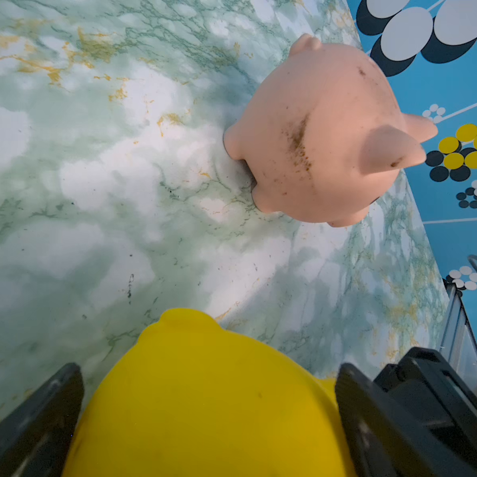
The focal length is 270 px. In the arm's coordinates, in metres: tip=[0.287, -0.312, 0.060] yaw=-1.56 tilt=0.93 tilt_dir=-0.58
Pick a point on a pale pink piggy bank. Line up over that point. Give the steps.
Pale pink piggy bank: pixel (325, 139)
Going straight down, the gripper lands at: (203, 378)
Gap right in the image ≈ 0.076 m
Gap up in the image ≈ 0.110 m
Image right, in the arm's axes = (cos(yaw), sin(yaw)) = (cos(-1.56), sin(-1.56)) = (0.011, -1.000)
Image up, in the arm's axes = (-sin(yaw), cos(yaw)) = (1.000, 0.011)
Move = gap right · image right + gap up · image up = 0.076 · (0.011, -1.000) + 0.110 · (1.000, 0.011) = (0.111, -0.075) m
New position = tip + move = (0.287, -0.312) + (0.111, -0.075) = (0.398, -0.387) m
Distance to move = √(0.111² + (-0.075)²) = 0.134 m
Lined up already (within 0.02 m)? 0.134 ≥ 0.02, so no
